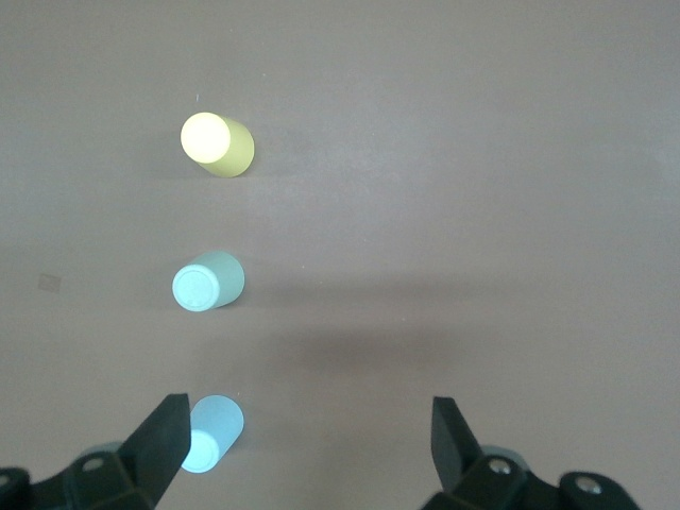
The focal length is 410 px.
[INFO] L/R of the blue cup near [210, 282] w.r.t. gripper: Left.
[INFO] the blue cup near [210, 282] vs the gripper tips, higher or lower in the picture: Higher.
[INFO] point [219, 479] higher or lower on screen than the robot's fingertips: Lower.
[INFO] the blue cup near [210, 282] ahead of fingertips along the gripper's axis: 315mm.
